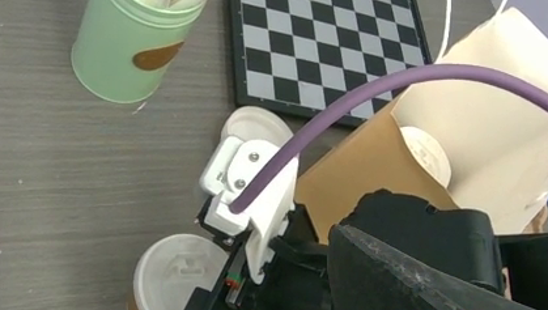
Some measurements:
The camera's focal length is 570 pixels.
### Range to point x=11, y=170 (centimetres)?
51.4

### Which is nearer to the camera, would you say: point x=500, y=136 or point x=415, y=221?
point x=415, y=221

### What is the distance between the camera and point x=113, y=73 (centimetres)?
56.4

### How far from the camera would you say point x=117, y=128 is (centimetres)?
59.2

### In this photo, does point x=168, y=33 lie less than 70cm from the point the shot was taken from?
Yes.

### Find the distance between point x=164, y=114 and the camera. Answer in centimetres.
63.0

